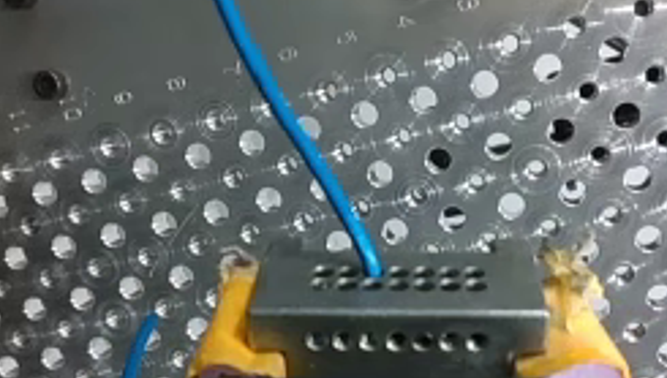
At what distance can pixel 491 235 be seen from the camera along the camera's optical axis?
0.283 metres

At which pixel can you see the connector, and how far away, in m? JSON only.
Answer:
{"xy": [393, 322], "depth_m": 0.118}

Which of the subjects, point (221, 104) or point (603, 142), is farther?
point (221, 104)

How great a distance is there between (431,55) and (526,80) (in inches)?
1.29

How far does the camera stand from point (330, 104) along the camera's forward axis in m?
0.287

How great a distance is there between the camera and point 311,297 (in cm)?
12.3

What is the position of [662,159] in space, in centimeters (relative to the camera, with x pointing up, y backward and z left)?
(1.0, -26.5, -10.9)

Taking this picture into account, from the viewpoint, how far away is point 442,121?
280mm

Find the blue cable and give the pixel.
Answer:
[270, 88]

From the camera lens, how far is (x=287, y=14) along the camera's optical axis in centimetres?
28.5

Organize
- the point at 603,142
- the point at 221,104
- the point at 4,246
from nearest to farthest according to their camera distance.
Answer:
the point at 603,142 → the point at 221,104 → the point at 4,246

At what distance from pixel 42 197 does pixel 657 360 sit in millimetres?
232

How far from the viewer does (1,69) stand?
31.2cm

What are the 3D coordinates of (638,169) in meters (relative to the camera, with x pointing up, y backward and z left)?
(0.007, -0.268, -0.101)

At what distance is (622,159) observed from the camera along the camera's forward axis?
268 mm

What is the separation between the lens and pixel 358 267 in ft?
0.425

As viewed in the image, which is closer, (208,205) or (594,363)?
(594,363)

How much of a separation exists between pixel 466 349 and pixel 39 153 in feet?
0.774

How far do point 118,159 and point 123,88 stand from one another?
26 millimetres
